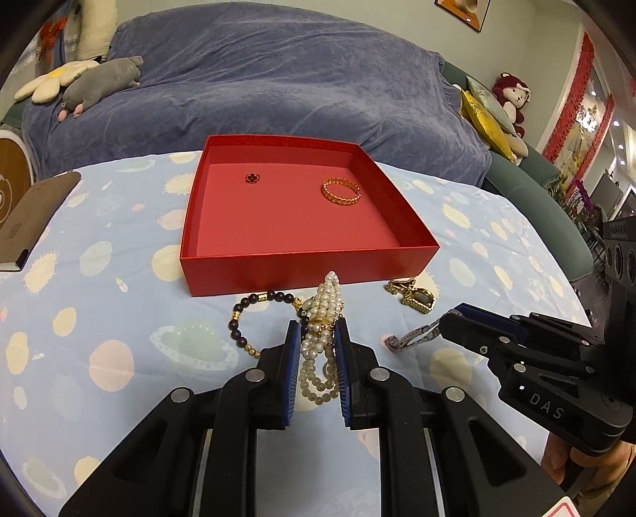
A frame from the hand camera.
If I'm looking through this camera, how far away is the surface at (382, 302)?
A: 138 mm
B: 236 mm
B
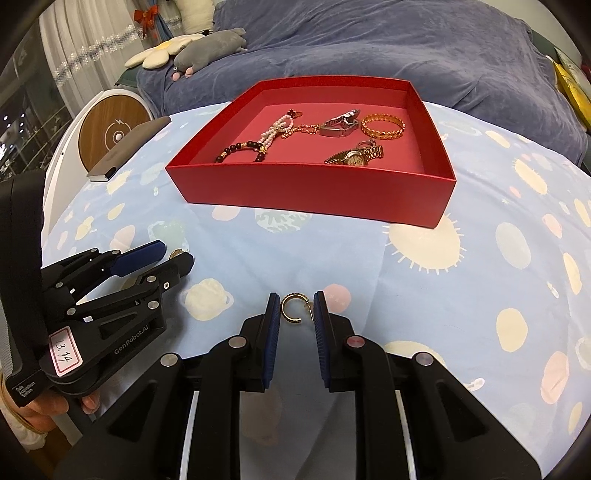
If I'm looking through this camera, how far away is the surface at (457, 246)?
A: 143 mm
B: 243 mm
A
